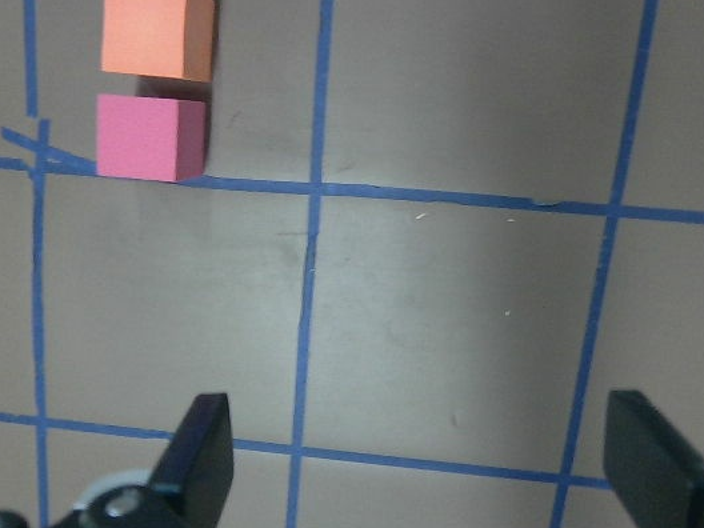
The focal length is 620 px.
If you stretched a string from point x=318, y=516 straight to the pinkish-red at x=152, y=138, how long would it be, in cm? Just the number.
36.5
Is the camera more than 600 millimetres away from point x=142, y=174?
No
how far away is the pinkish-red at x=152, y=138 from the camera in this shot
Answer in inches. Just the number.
17.8
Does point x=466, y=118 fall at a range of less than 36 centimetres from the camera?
No
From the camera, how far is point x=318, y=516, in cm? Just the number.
57.9
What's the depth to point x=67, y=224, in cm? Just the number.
53.7
